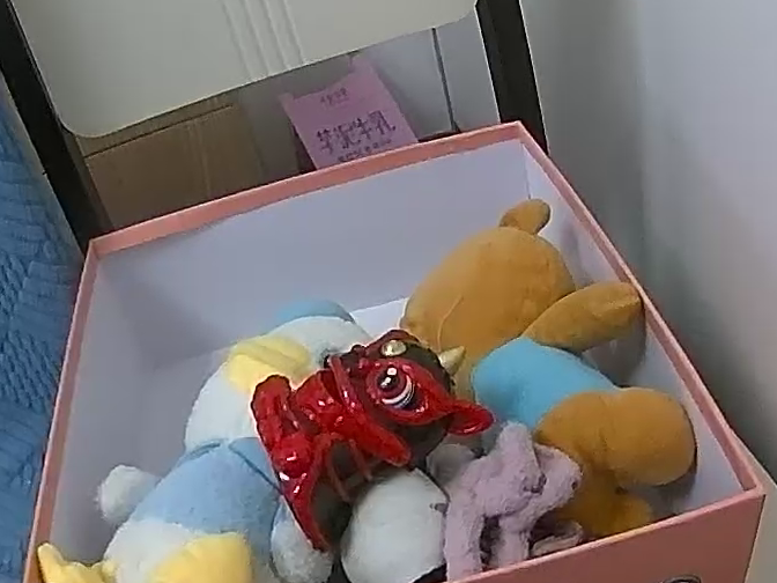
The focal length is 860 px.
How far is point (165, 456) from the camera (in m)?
0.545
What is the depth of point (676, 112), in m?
0.524
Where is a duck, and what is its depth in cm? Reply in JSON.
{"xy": [201, 513], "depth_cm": 36.3}
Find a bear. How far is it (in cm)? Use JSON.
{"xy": [537, 327], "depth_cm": 40.3}
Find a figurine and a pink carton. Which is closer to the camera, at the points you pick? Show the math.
Figurine: pixel (352, 420), depth ≈ 33.1 cm
Pink carton: pixel (352, 119), depth ≈ 118.4 cm
Compare the depths: 33.1 < 118.4
Answer: figurine
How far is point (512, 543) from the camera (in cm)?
32.3
